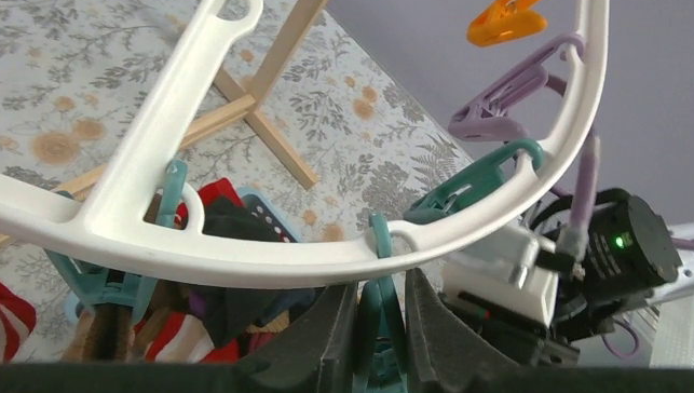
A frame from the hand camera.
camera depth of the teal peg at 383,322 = 12.3 cm
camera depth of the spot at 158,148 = 10.6 cm
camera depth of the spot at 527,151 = 15.6 cm
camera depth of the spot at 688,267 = 33.1 cm
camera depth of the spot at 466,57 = 79.9 cm
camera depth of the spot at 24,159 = 50.2 cm
